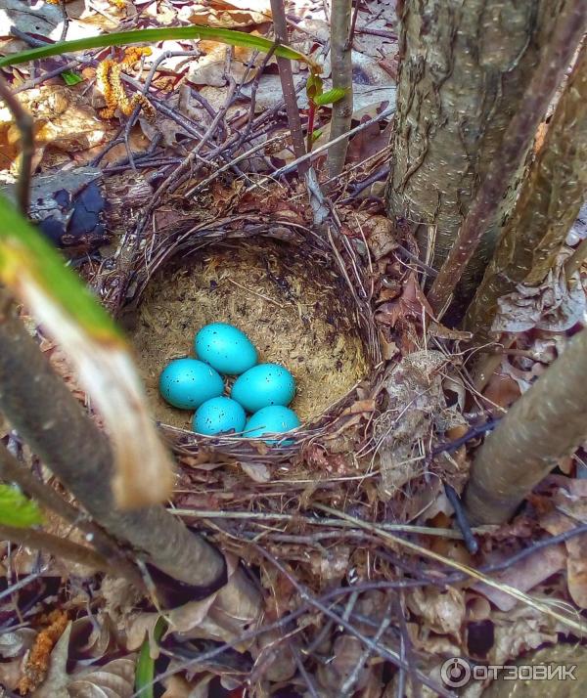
Operator: For the twig near (321, 150) and point (17, 267), whose distance to the camera is larger? Reply in plain English.
Robot: The twig near (321, 150) is the more distant one.
Operator: Which of the nest rim or point (491, 359) is the shorter distance from the camera? Reply in plain English.
Robot: Point (491, 359), by the look of it.
Operator: From the camera, how far is the bird nest? Reply in plain English.
Robot: 35.9 centimetres from the camera.
Operator: the depth at the speckled blue egg near (190, 383)? Reply in plain English.
Robot: The camera is 32.5 centimetres from the speckled blue egg near (190, 383).
Operator: Does point (363, 149) fall at a range of less than 16 centimetres from the camera? Answer yes or no.
Robot: no
